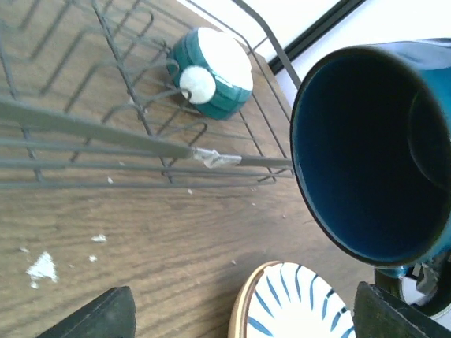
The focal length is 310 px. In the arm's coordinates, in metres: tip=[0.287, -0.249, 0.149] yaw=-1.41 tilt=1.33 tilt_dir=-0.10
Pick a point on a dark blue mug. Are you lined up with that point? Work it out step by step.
Dark blue mug: at (390, 137)
Going straight down, the gripper lands: below the image
Offset right in the image ≈ 0.060 m
Offset up in the image ≈ 0.098 m
Image right, in the arm's axes = (cos(yaw), sin(yaw)) = (cos(-1.41), sin(-1.41)) = (0.160, -0.987)
Image up, in the arm's axes = (-sin(yaw), cos(yaw)) = (0.987, 0.160)
Move = offset right × image right + offset up × image up = 0.060 × (0.160, -0.987) + 0.098 × (0.987, 0.160) = (0.106, -0.044) m
Target = tip + move = (0.287, -0.249) + (0.106, -0.044) = (0.393, -0.293) m
Length of the move = √(0.106² + (-0.044)²) = 0.115 m
Lined up (within 0.02 m)? 0.115 ≥ 0.02, so no
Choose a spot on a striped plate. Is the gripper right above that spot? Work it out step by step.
Striped plate: at (292, 330)
Going straight down, the gripper lands: below the image
Offset right in the image ≈ 0.187 m
Offset up in the image ≈ 0.072 m
Image right, in the arm's axes = (cos(yaw), sin(yaw)) = (cos(-1.41), sin(-1.41)) = (0.160, -0.987)
Image up, in the arm's axes = (-sin(yaw), cos(yaw)) = (0.987, 0.160)
Move = offset right × image right + offset up × image up = 0.187 × (0.160, -0.987) + 0.072 × (0.987, 0.160) = (0.101, -0.173) m
Target = tip + move = (0.287, -0.249) + (0.101, -0.173) = (0.388, -0.422) m
Length of the move = √(0.101² + (-0.173)²) = 0.200 m
Lined up (within 0.02 m)? 0.200 ≥ 0.02, so no
